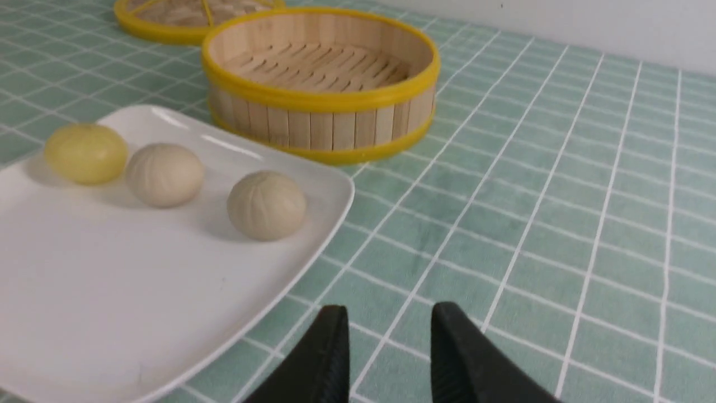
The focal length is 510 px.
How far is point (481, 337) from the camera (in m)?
0.097
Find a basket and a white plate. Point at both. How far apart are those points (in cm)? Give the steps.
Basket: pixel (321, 73), depth ~ 52.5 cm
White plate: pixel (137, 284), depth ~ 31.3 cm
Gap in the image plane ~ 20.9 cm
Depth gap = 52.5 - 31.3 = 21.2 cm
Distance = sqrt(gap in the image plane**2 + depth gap**2) = sqrt(20.9**2 + 21.2**2) = 29.8 cm
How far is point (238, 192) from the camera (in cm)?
33.9
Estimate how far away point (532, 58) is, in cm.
66.4
